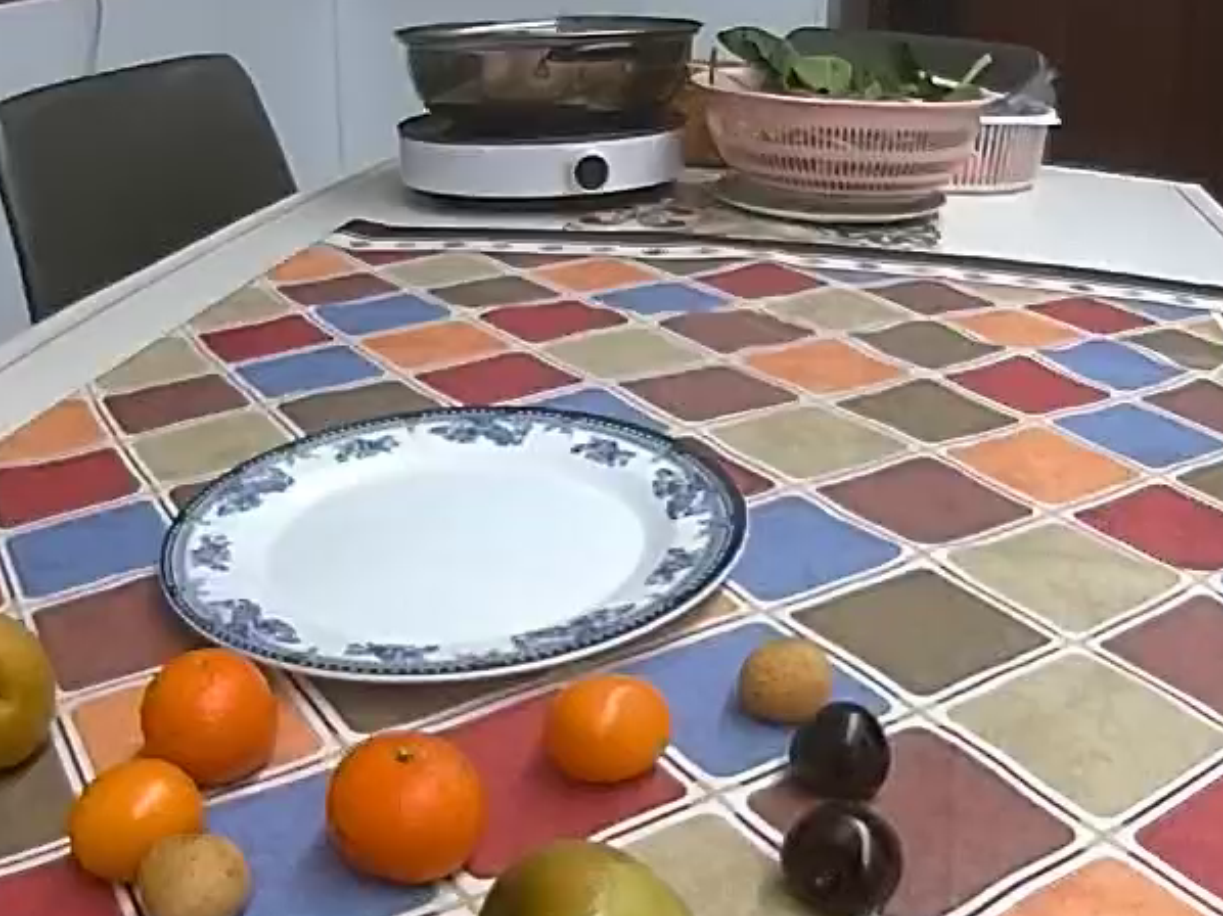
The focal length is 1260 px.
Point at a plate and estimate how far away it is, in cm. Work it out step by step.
Pixel: (487, 536)
Edges: (168, 543), (741, 543)
Size in the image = 741 - 168 = 573 px
Actual size ~ 21.4 cm
Depth = focal length * actual size / size in the image = 1260 * 21.4 / 573 = 47.1 cm
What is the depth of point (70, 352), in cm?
69.2
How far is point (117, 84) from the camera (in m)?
1.045
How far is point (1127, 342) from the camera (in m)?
0.715
